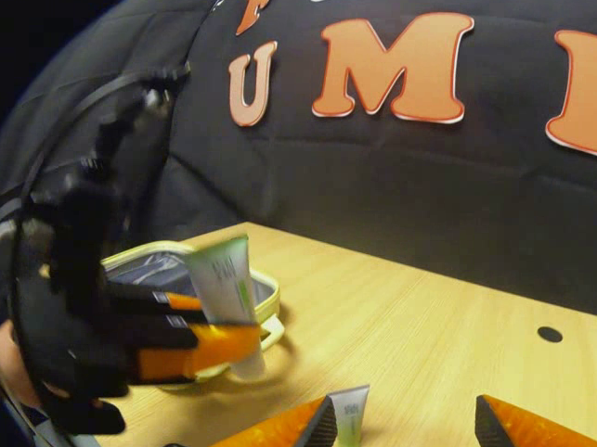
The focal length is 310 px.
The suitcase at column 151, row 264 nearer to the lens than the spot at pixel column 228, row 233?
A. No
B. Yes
B
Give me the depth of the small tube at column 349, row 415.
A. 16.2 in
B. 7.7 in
B
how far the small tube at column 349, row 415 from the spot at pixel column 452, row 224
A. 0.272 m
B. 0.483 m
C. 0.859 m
B
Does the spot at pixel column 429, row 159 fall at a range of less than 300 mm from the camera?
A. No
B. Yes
A
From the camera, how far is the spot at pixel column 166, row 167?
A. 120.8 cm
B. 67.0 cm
A
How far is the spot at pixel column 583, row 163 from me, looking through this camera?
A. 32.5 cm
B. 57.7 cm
A
